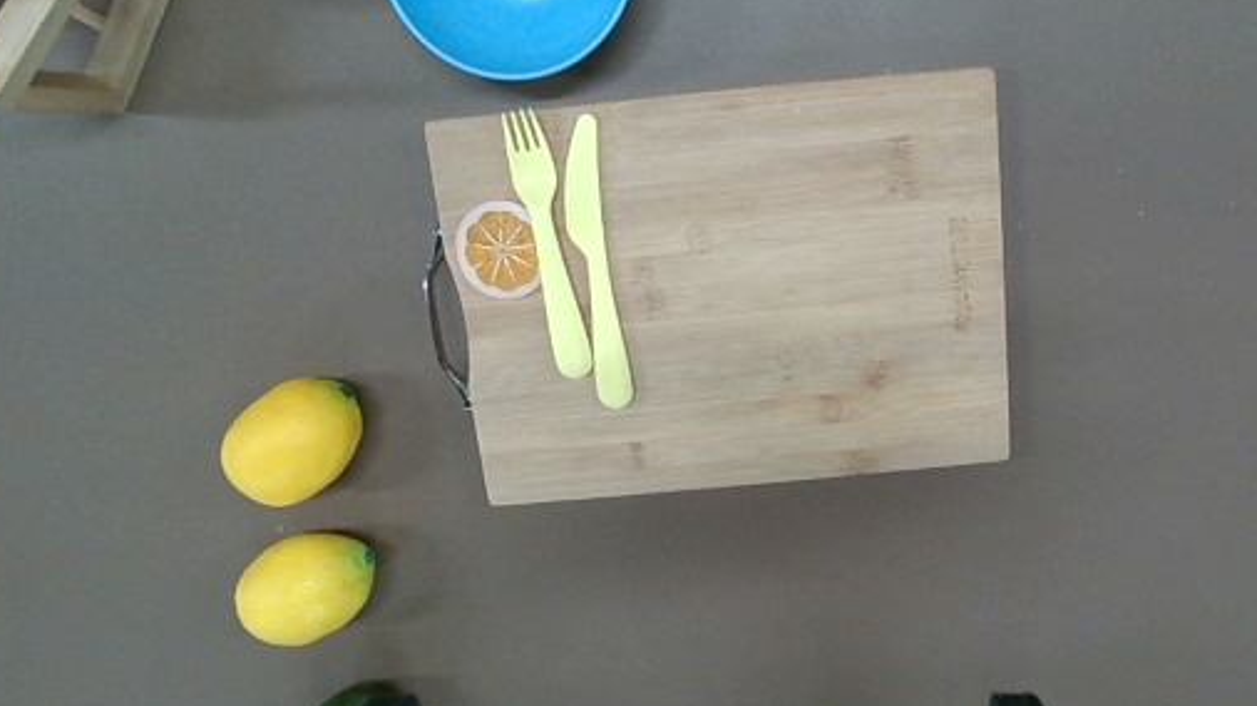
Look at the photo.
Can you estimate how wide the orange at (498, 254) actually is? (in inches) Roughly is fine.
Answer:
2
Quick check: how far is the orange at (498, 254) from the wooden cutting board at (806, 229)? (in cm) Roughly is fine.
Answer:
18
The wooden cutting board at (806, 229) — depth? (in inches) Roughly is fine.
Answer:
22
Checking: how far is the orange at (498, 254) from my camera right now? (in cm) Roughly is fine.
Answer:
56
